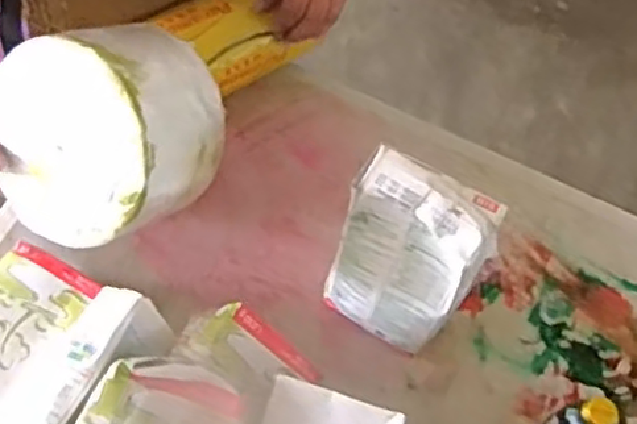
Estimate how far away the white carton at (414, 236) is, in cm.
62.0
